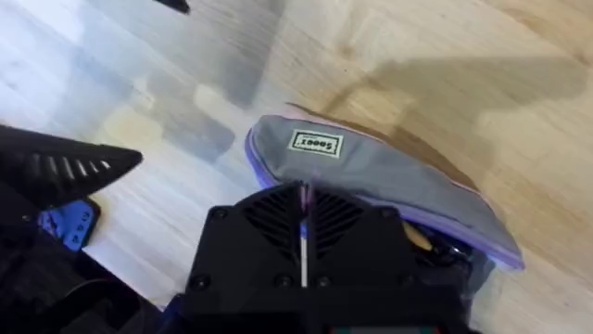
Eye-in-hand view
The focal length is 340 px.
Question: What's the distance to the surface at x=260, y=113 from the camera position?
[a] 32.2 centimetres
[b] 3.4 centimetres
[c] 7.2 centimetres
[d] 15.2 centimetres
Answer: a

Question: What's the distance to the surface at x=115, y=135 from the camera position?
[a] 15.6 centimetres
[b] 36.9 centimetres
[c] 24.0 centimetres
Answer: b

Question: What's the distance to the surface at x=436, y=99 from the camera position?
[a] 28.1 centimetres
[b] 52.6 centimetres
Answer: a

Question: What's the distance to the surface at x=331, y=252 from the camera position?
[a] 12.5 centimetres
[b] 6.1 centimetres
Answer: a

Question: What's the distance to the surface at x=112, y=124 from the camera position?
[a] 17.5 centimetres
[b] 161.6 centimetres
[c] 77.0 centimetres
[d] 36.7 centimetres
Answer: d

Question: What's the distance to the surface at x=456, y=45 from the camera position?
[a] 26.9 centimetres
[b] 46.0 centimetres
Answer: a

